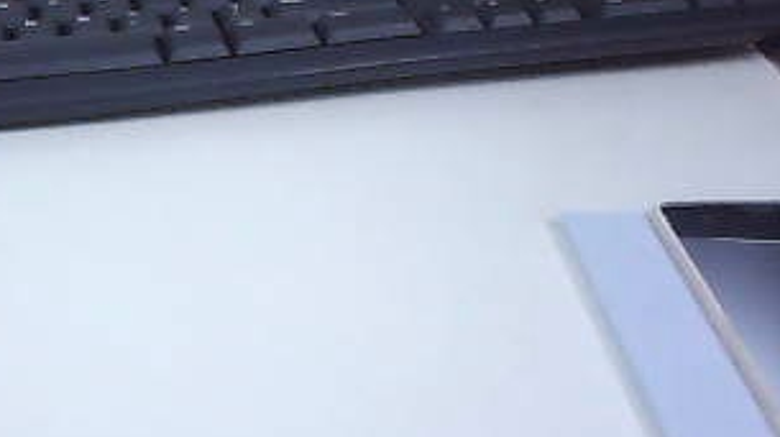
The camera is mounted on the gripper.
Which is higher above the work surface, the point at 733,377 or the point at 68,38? point at 68,38
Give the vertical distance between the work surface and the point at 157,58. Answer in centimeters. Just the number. 1.9
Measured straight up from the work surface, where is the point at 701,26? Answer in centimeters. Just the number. 1.8
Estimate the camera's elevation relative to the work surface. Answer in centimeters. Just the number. 19.4
